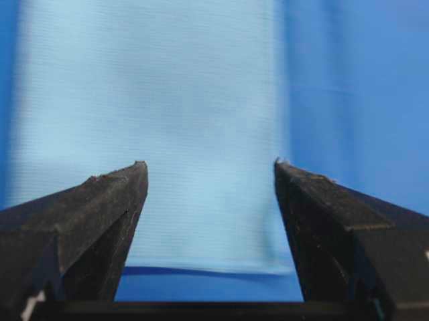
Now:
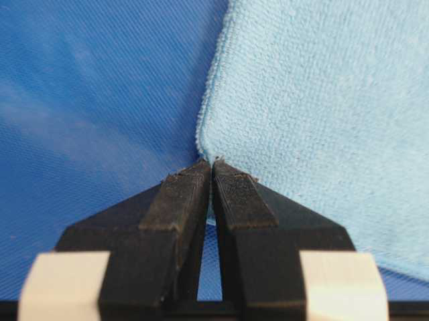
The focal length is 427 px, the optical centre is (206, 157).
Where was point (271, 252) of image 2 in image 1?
on the gripper
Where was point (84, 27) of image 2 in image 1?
out of view
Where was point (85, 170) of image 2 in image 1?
out of view
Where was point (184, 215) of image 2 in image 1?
on the gripper
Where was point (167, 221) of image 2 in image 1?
on the gripper
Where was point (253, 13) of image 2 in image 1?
[34, 117]
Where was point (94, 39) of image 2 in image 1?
out of view
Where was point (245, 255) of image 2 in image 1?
on the gripper
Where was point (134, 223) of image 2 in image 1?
on the gripper
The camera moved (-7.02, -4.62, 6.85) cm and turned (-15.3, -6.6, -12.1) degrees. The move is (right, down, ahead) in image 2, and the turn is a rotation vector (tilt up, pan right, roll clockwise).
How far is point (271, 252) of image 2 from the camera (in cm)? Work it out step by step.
In image 1: it moves with the camera, so can't triangulate
Depth by eye ≈ 7.6 cm
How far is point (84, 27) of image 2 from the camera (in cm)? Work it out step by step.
In image 1: out of view, so can't triangulate
Depth by eye ≈ 15.7 cm
